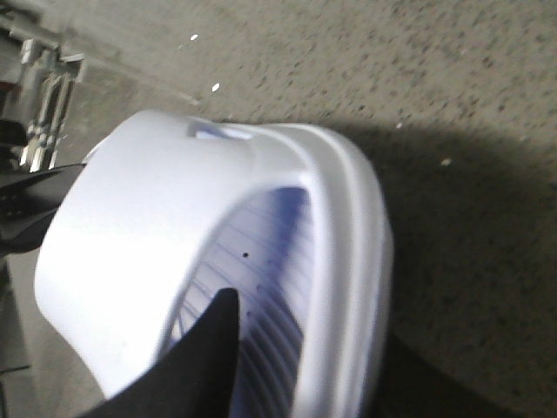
The side-to-side move that centers the gripper on the ribbed footbed is 0.007 metres left.
Along where the gripper points, the separation between its tips and the ribbed footbed is 0.016 metres.
In the gripper's frame, the ribbed footbed sits relative to its pointing line, up or down, at 0.010 metres up.
